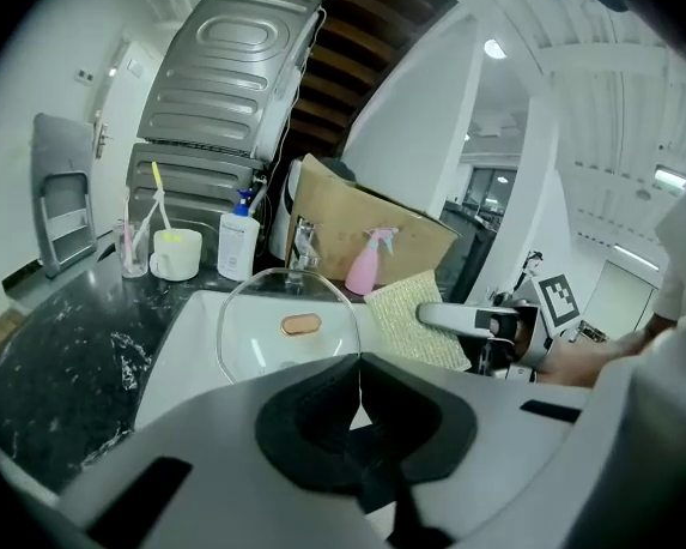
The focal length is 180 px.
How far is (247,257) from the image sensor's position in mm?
383

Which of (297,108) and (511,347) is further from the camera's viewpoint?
(297,108)

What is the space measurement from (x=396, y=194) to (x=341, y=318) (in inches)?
37.52

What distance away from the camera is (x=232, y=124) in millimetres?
463

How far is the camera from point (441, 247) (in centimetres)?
62.4

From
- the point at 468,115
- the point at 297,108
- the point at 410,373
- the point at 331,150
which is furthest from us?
the point at 331,150

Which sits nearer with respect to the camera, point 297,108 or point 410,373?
point 410,373

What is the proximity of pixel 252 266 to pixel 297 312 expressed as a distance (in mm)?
154

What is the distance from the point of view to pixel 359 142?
172.1cm

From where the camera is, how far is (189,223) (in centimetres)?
56.5

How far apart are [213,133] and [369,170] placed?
4.166ft

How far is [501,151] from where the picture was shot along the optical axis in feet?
10.451

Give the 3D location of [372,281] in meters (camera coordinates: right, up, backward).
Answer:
(0.088, -0.020, -0.528)

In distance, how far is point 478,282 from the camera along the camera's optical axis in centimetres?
128.2

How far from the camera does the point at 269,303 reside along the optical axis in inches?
15.36

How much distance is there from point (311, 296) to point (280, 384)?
38.8cm

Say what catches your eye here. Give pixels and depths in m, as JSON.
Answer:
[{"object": "sponge", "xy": [410, 314], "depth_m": 0.197}, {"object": "lid", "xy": [283, 324], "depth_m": 0.307}]

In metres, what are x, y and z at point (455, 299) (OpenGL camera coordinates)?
(0.989, -0.225, -1.426)
